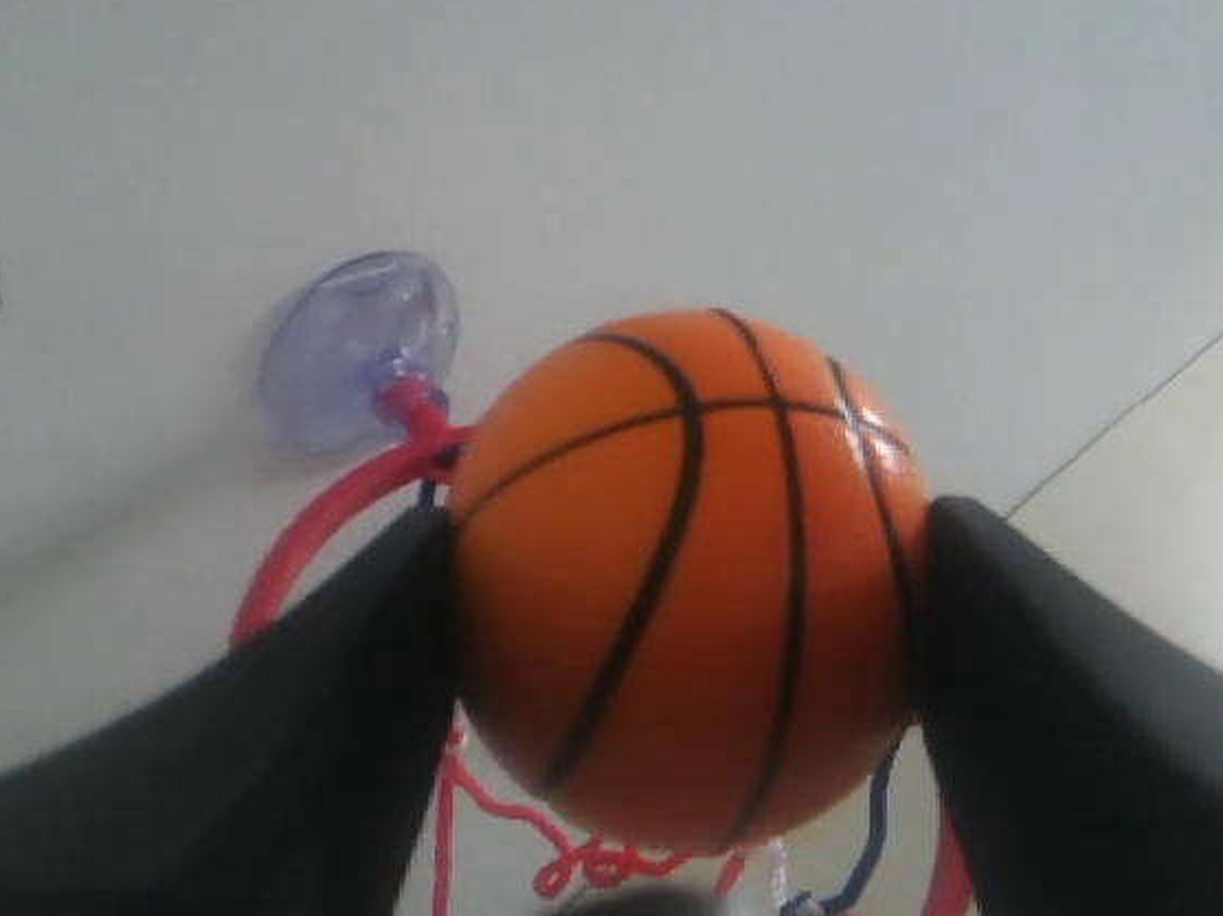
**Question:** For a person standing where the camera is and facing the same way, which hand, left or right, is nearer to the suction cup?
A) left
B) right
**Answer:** A

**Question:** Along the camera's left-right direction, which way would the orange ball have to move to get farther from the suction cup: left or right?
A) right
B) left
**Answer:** A

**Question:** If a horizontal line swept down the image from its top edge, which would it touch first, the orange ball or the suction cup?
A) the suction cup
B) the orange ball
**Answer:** A

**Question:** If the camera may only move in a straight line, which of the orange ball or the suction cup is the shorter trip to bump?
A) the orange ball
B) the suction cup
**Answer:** A

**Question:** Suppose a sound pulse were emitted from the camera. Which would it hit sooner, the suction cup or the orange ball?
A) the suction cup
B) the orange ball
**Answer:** B

